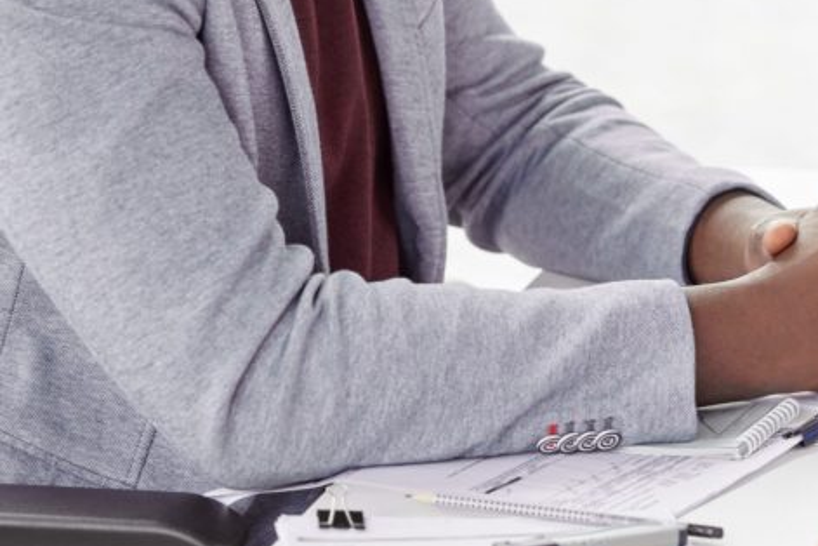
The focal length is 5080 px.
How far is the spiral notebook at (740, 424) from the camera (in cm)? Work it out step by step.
Opposite edges: (690, 441), (800, 421)
Actual span ≈ 6.2 cm
Span in the image = √((800 - 690)² + (441 - 421)²) = 112 px
Depth = focal length · actual span / span in the image = 5080 · 6.2 / 112 = 281.2 cm
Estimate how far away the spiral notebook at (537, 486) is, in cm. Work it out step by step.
Opposite edges: (332, 489), (782, 457)
Actual span ≈ 24.5 cm
Span in the image = √((782 - 332)² + (489 - 457)²) = 451 px
Depth = focal length · actual span / span in the image = 5080 · 24.5 / 451 = 276.0 cm
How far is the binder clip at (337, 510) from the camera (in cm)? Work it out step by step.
Opposite edges: (315, 511), (364, 511)
Actual span ≈ 2.6 cm
Span in the image = 364 - 315 = 49 px
Depth = focal length · actual span / span in the image = 5080 · 2.6 / 49 = 269.6 cm
